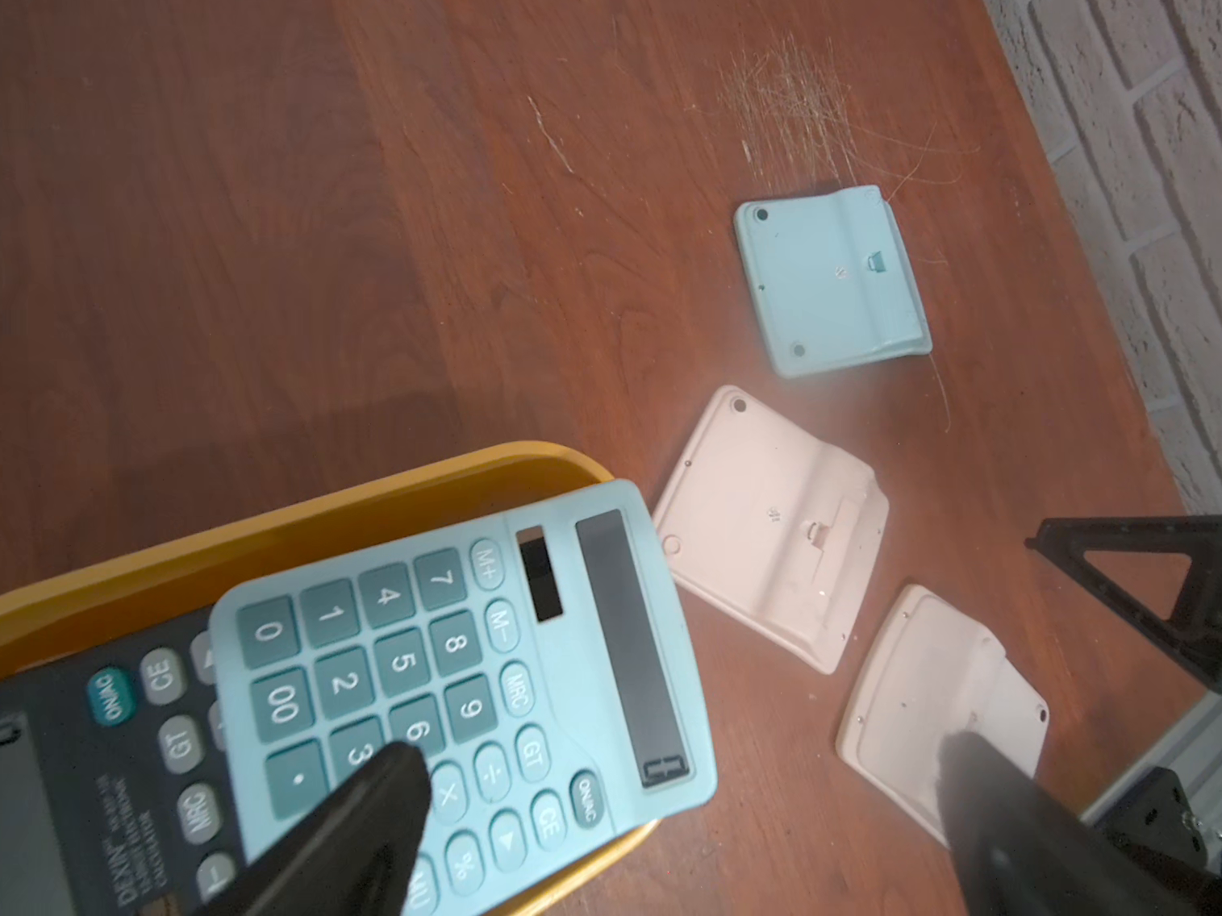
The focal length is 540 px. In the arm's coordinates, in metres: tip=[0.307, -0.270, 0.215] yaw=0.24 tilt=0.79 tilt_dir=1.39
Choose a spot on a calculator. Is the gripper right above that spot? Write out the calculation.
Calculator: pixel (492, 642)
Spot straight below the gripper: (567, 666)
Error right in the image ≈ -0.028 m
Error up in the image ≈ 0.009 m
Image right, in the arm's axes = (cos(yaw), sin(yaw)) = (cos(0.24), sin(0.24)) = (0.971, 0.238)
Image up, in the arm's axes = (-sin(yaw), cos(yaw)) = (-0.238, 0.971)
Move = error right × image right + error up × image up = -0.028 × (0.971, 0.238) + 0.009 × (-0.238, 0.971) = (-0.029, 0.002) m
Target = tip + move = (0.307, -0.270) + (-0.029, 0.002) = (0.278, -0.268) m
Distance to move = √((-0.029)² + 0.002²) = 0.029 m
Lined up (within 0.02 m)? 0.029 ≥ 0.02, so no
